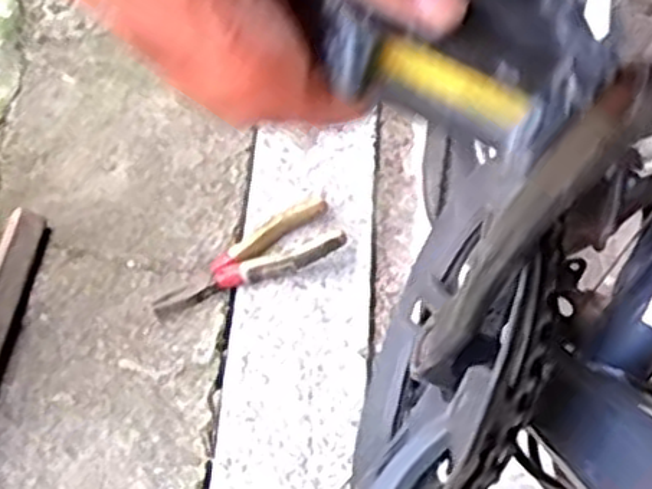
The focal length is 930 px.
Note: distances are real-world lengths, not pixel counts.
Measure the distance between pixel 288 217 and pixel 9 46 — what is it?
1.598ft

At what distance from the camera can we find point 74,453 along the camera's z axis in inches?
28.84

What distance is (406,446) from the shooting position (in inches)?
15.65

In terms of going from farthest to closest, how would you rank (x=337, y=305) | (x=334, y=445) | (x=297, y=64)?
(x=337, y=305) → (x=334, y=445) → (x=297, y=64)

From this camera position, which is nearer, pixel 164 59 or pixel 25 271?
pixel 164 59

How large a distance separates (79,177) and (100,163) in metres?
0.024

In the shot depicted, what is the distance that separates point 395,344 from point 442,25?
271 mm

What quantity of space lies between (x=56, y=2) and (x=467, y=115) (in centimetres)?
100.1

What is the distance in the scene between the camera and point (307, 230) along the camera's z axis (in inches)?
31.34

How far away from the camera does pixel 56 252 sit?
2.805 feet

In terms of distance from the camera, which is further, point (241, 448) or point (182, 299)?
point (182, 299)

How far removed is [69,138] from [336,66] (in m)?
0.777

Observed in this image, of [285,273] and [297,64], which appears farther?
[285,273]

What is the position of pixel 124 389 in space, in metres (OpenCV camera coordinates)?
(-0.163, 0.117, 0.755)

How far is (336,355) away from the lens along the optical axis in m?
0.732

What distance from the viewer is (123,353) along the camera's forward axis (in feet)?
2.543

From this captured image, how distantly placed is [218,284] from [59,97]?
1.125 ft

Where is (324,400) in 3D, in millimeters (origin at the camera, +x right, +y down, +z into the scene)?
(-1, 119, 708)

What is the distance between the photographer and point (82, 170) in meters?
0.915

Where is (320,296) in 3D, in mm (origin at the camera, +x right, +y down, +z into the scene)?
(-5, 43, 763)

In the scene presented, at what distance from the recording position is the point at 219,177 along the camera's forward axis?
2.842 feet

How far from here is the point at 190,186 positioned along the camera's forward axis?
34.08 inches

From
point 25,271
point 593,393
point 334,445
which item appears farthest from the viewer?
point 25,271
